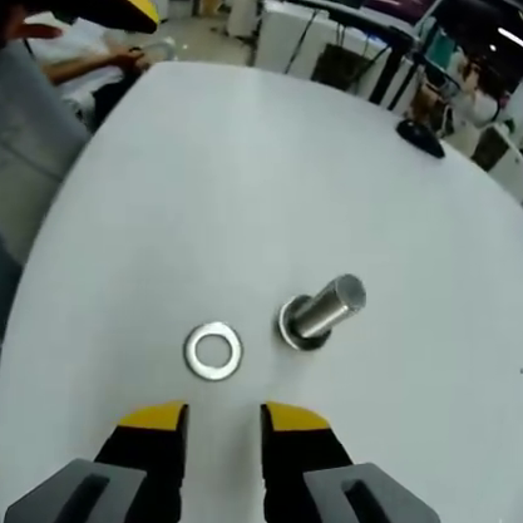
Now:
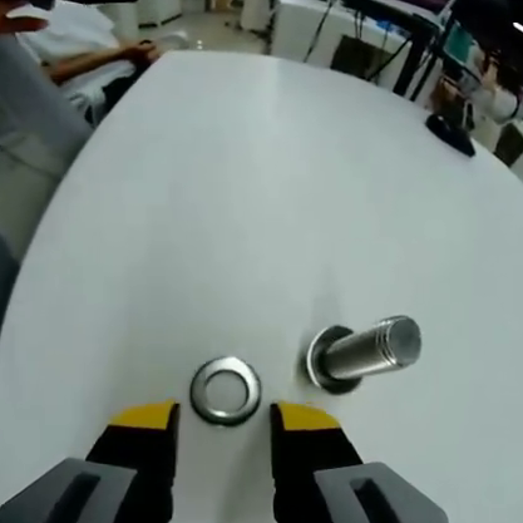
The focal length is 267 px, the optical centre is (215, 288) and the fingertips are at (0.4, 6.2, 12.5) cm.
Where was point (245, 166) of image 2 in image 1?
[228, 167]
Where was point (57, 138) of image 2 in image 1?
[56, 140]
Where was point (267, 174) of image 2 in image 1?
[247, 175]
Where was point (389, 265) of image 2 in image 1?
[353, 248]
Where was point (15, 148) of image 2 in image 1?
[20, 148]
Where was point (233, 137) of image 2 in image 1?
[218, 143]
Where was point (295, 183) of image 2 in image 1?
[271, 182]
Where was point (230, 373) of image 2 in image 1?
[216, 336]
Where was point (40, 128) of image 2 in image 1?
[44, 131]
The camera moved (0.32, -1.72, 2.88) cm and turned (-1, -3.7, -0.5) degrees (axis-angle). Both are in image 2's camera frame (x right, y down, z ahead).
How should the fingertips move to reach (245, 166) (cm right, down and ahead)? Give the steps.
Match in image 1: (228, 167)
Lens distortion: small
Corrected for the turn = (228, 167) rotated by (1, 3.7, 0.5) degrees = (247, 161)
Shift in y = 161 - 166 = -5 px, too small to triangulate
Depth by eye: about 18.6 cm
Right of the camera: about 2.3 cm
Down from the camera: about -9.3 cm
Offset = (right, down, depth) - fingertips = (2.3, -9.3, 18.6) - (0.4, 6.2, 12.5) = (1.9, -15.5, 6.1) cm
Between the fingers? no
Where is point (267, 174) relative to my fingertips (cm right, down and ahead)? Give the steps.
Match in image 1: (247, 175)
Lens distortion: small
Corrected for the turn = (247, 175) rotated by (1, 3.7, 0.5) degrees = (266, 169)
Shift in y = 169 - 174 = -5 px, too small to triangulate
Depth by eye: about 18.2 cm
Right of the camera: about 3.9 cm
Down from the camera: about -8.4 cm
Offset = (right, down, depth) - fingertips = (3.9, -8.4, 18.2) - (0.4, 6.2, 12.5) = (3.5, -14.6, 5.7) cm
Between the fingers? no
